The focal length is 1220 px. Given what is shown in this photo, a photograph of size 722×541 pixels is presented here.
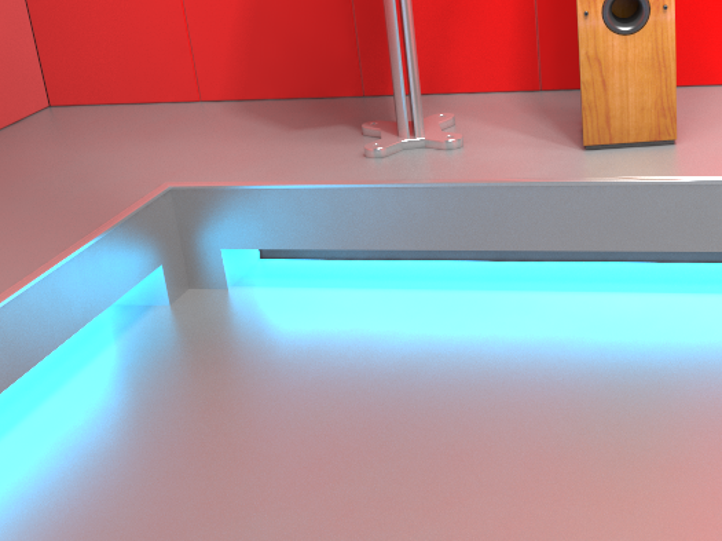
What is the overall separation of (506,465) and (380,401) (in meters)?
0.35

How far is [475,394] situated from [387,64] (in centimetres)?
141

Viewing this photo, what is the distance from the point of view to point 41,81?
3.72 m

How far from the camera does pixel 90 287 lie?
8.18 feet

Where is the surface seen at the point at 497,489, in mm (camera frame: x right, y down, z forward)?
(214, 344, 1895)

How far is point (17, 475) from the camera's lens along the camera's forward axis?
213 cm

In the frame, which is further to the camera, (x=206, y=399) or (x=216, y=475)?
(x=206, y=399)

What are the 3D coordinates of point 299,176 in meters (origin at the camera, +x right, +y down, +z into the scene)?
(-0.14, -0.21, 2.76)

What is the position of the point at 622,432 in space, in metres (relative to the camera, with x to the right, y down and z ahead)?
(0.44, 0.27, 2.01)

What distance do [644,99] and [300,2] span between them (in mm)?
1138

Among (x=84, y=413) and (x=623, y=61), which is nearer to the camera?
(x=84, y=413)

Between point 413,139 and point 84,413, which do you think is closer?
point 84,413

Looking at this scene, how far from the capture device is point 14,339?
7.41ft

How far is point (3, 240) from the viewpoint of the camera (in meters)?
2.57

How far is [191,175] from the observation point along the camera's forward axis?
287 centimetres

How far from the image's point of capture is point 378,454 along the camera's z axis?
2.04 m

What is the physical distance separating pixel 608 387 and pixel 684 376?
5.5 inches

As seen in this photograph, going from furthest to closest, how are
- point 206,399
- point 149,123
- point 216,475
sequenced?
point 149,123 > point 206,399 > point 216,475

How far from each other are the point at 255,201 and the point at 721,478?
1291mm

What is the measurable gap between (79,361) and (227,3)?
130 cm

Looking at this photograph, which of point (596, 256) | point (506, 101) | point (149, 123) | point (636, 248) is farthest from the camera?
point (149, 123)

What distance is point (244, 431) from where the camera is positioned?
7.17 feet

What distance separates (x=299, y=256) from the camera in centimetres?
299
